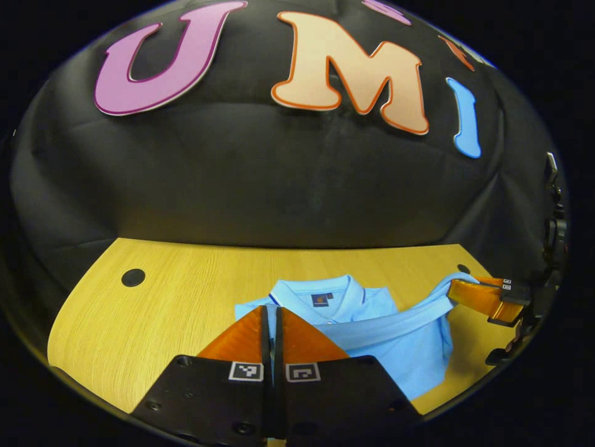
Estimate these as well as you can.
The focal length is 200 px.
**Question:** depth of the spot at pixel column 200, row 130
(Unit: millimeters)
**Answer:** Roughly 246 mm from the viewpoint.

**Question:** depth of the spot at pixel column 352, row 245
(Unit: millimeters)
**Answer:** Roughly 451 mm from the viewpoint.

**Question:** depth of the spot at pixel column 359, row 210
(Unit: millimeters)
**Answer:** Roughly 390 mm from the viewpoint.

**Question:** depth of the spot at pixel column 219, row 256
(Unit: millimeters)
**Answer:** Roughly 374 mm from the viewpoint.

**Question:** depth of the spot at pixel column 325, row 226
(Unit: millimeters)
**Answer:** Roughly 403 mm from the viewpoint.

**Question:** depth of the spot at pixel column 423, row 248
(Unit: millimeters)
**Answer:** Roughly 491 mm from the viewpoint.

